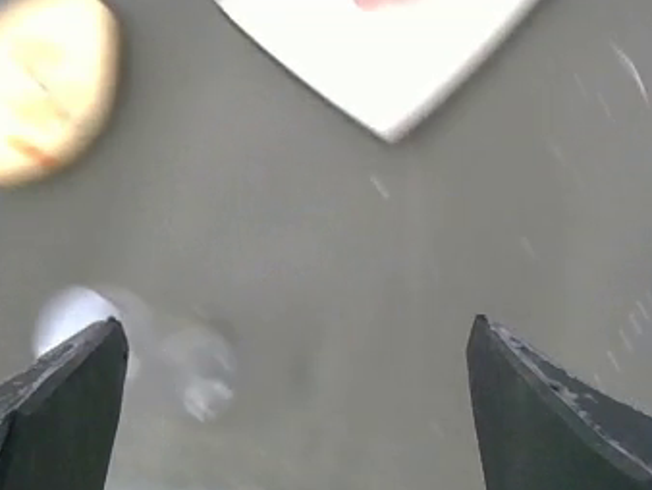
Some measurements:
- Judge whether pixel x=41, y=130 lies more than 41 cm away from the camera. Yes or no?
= yes
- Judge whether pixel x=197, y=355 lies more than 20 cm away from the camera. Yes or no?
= yes
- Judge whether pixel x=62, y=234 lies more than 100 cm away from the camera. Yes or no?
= no
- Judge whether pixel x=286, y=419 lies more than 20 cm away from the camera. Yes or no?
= yes
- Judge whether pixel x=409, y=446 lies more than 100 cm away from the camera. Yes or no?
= no
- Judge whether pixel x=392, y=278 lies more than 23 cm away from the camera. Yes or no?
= yes
